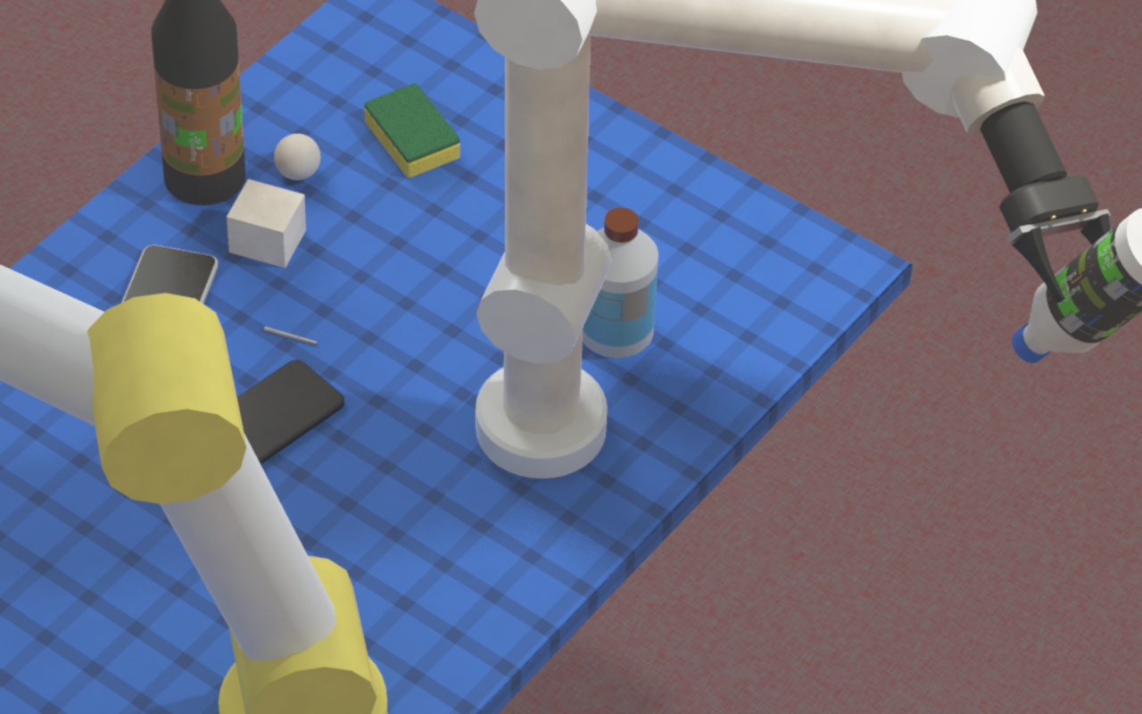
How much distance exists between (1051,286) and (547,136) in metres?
0.411

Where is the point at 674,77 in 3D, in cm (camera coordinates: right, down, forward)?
(12.9, -34.9, 460.0)

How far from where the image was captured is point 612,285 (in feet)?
10.520

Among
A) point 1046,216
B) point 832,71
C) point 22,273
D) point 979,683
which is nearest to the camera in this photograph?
point 1046,216

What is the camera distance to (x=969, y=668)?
4.008 m

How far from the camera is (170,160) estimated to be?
335.9 cm

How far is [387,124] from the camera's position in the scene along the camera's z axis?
3.426 metres

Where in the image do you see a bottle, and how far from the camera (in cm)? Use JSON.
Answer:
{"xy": [624, 290], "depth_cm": 321.1}

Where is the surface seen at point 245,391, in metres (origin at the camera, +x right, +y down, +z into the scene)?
(-0.285, 0.030, 3.232)

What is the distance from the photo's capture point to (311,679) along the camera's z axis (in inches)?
113.10

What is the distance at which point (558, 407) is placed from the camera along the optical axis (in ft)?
10.336

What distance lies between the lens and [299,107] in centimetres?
347.5

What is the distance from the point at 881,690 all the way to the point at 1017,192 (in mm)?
1228

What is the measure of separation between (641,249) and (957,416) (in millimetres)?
1120

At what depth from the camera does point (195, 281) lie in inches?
130.53

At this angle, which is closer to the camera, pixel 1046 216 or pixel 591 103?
pixel 1046 216

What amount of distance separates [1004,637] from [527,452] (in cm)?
104.0

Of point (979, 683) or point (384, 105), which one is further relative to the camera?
point (979, 683)
